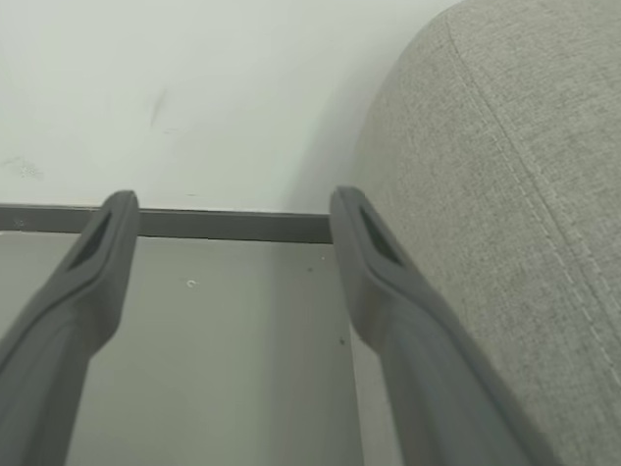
How much farther from the camera is the spot at pixel (278, 339) than the spot at pixel (438, 82)? A rough figure will do. Answer in a sentence.

It's 25 centimetres farther away.

State how much farther from the camera the spot at pixel (15, 272) is than the spot at pixel (501, 25). A rough figure will do. Tell me briefly.

27 centimetres farther.

Between the spot at pixel (278, 339) and the spot at pixel (31, 200), what's the distance? A rough figure will do. Tell me briefly.

Somewhere around 33 centimetres.

